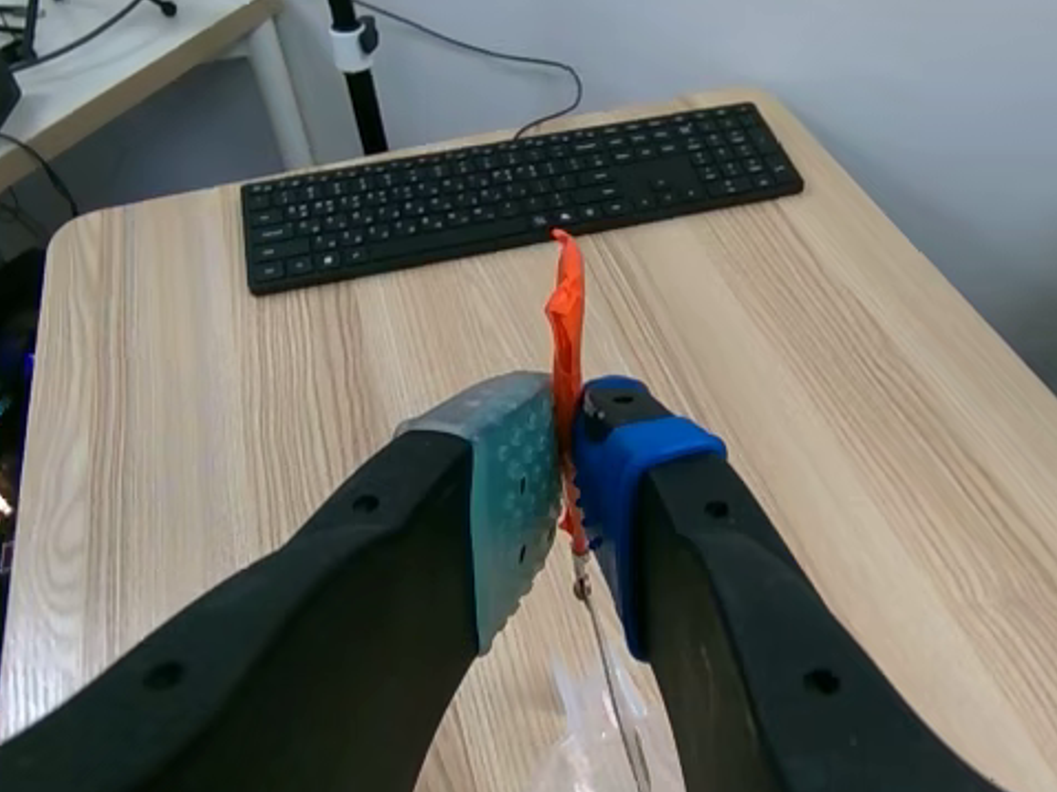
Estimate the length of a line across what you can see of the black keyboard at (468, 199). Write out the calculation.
Actual size ~ 41.4 cm
Edge pixels: (245, 241), (776, 143)
Apparent size = sqrt((776 - 245)**2 + (241 - 143)**2) = 540 px
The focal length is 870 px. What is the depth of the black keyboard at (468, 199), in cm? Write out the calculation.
Distance from the camera = focal length * actual size / apparent size = 870 * 41.4 / 540 = 66.7 cm
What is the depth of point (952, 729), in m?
0.407
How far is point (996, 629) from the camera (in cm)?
44.3
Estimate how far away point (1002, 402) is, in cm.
54.4
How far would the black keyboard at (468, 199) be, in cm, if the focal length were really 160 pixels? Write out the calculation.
Distance from the camera = focal length * actual size / apparent size = 160 * 41.4 / 540 = 12.3 cm
